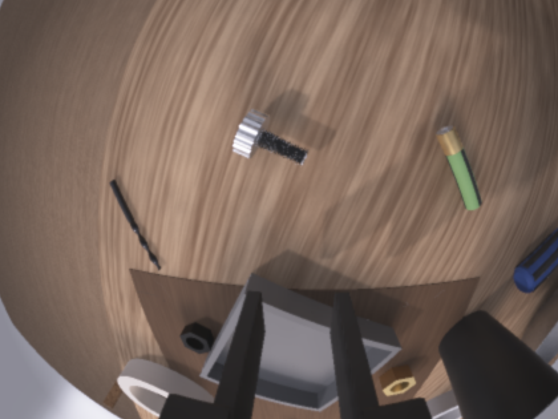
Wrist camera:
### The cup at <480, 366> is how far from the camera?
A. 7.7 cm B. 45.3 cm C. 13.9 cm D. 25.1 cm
A

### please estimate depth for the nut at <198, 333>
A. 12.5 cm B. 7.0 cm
A

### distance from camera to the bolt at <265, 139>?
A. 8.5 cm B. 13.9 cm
A

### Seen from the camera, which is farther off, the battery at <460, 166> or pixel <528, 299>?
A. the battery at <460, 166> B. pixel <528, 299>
B

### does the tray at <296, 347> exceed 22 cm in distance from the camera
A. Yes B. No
B

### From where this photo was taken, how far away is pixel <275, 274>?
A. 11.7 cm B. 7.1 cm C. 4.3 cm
A

